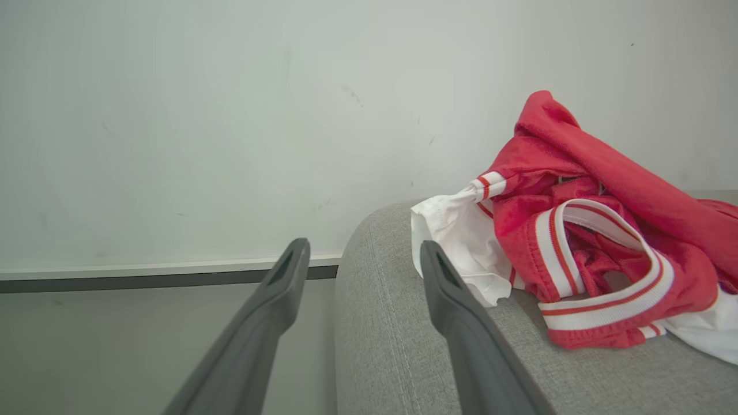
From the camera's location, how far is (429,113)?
523 millimetres

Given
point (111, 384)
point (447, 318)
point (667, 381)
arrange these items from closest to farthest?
point (447, 318) < point (667, 381) < point (111, 384)

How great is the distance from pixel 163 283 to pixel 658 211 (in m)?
0.82

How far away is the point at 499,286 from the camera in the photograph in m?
0.20

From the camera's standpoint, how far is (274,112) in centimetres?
48.9

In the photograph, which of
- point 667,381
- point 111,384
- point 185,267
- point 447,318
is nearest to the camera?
point 447,318

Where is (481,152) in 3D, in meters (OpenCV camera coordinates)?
(0.236, -0.160, 0.578)

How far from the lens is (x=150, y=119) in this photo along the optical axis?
0.47 meters

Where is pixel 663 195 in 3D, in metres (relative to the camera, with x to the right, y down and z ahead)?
(0.172, -0.020, 0.153)

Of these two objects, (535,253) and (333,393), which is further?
(333,393)

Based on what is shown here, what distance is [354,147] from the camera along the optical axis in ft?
1.77

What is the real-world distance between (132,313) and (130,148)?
348 mm

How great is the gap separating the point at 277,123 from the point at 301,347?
0.43 meters

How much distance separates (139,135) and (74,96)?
10.6cm

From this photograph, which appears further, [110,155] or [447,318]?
[110,155]

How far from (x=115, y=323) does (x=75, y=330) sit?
73mm

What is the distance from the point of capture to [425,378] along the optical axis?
0.575ft

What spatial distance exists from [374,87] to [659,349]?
49.0cm

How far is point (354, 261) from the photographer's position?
31.2cm

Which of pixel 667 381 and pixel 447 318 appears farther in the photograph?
pixel 667 381

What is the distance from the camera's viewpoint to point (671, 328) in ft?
0.52

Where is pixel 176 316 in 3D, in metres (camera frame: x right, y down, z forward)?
(-0.409, 0.186, 0.591)

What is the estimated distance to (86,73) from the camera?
418 millimetres
